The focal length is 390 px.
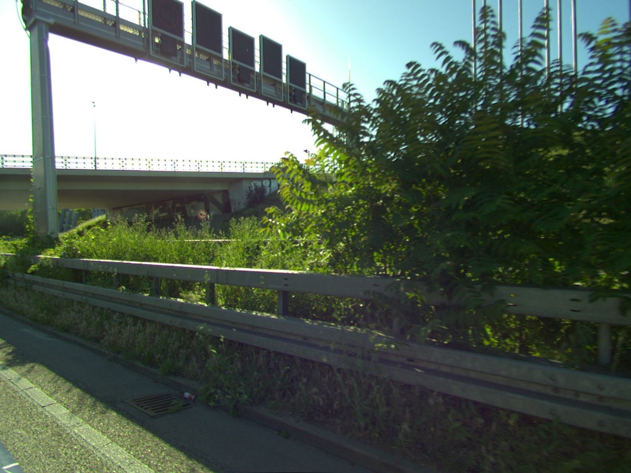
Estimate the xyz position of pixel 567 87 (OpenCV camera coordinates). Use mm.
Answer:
(1390, -804, 2275)

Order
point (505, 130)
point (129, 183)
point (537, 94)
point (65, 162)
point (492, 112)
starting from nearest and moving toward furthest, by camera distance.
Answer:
point (537, 94) < point (505, 130) < point (492, 112) < point (65, 162) < point (129, 183)

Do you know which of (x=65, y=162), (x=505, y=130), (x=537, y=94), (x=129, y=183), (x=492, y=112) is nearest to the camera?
(x=537, y=94)

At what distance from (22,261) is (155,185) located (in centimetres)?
3067

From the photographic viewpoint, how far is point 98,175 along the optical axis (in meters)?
33.6

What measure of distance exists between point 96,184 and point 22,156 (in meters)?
6.16

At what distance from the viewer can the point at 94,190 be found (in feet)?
121

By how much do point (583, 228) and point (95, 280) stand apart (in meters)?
8.09

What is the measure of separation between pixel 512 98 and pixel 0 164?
128 ft

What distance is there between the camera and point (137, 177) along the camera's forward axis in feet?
117

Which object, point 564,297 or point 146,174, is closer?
point 564,297

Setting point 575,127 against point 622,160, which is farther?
point 622,160

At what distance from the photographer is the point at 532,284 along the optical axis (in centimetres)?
262

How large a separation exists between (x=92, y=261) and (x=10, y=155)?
3260 cm

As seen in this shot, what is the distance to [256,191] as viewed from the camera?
126 ft

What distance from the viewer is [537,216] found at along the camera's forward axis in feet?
8.33

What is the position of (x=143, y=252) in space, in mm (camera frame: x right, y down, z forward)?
(-3058, 269, 6790)

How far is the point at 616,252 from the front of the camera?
2.30 metres

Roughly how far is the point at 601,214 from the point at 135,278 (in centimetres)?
661

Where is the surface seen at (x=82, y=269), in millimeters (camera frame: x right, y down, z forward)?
(-4287, 577, 6958)

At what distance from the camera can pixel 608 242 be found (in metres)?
2.38

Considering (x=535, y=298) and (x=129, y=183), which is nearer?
(x=535, y=298)

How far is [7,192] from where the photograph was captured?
34.4 metres
